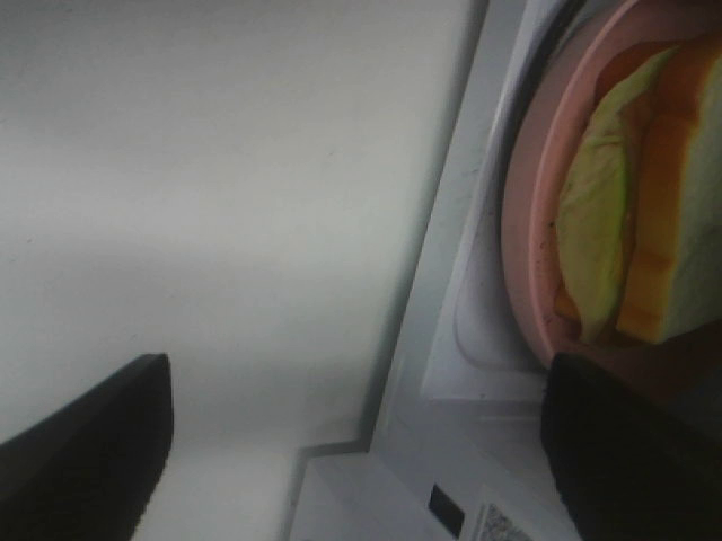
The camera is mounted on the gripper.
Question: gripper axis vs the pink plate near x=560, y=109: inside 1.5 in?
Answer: no

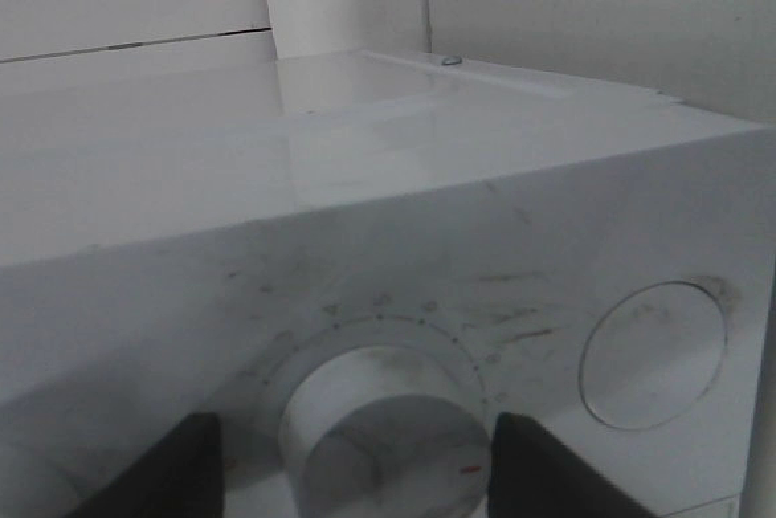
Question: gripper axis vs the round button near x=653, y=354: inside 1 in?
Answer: no

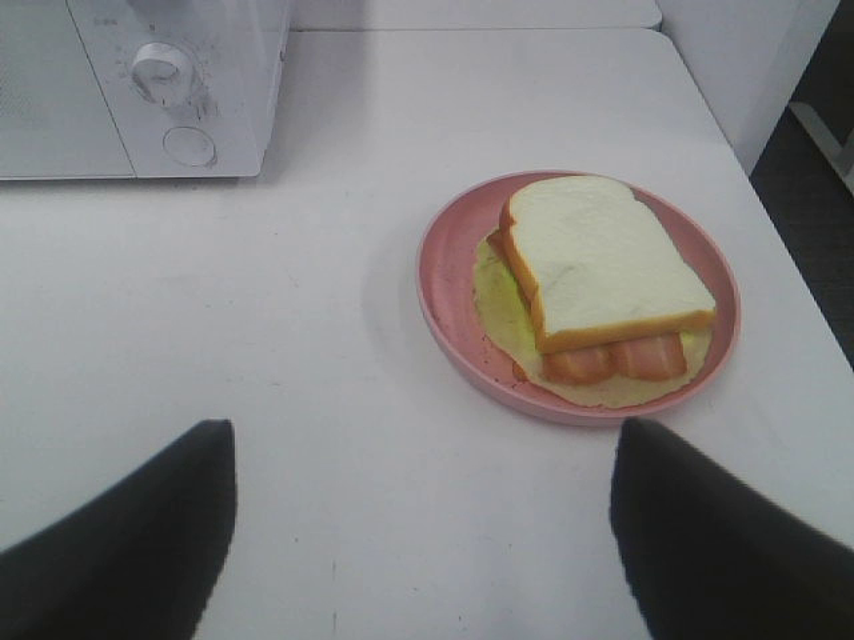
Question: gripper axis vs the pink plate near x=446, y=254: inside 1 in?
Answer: no

